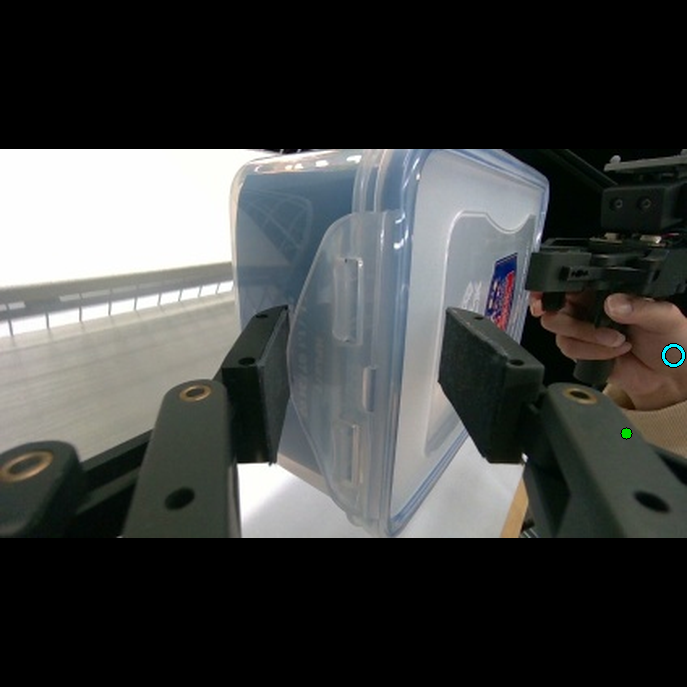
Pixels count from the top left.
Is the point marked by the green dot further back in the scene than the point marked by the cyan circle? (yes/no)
No
